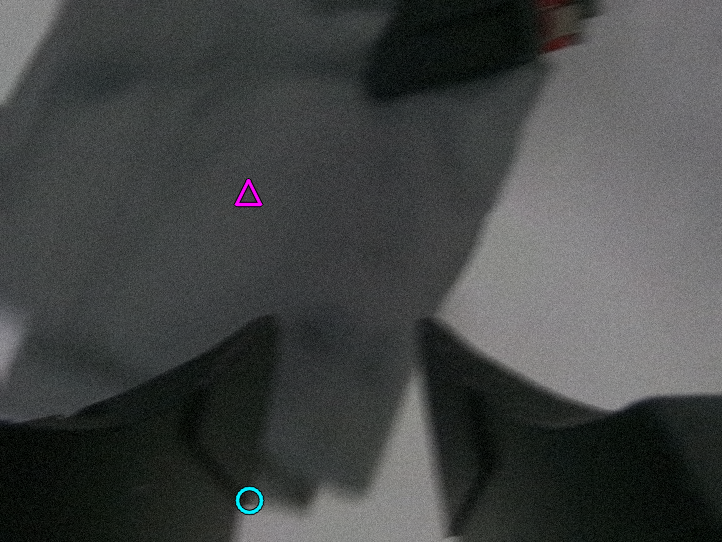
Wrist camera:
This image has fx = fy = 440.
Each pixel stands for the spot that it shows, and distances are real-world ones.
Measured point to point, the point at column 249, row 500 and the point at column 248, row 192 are 14.8 cm apart.
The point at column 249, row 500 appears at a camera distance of 11.8 cm.
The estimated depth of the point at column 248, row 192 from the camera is 22.1 cm.
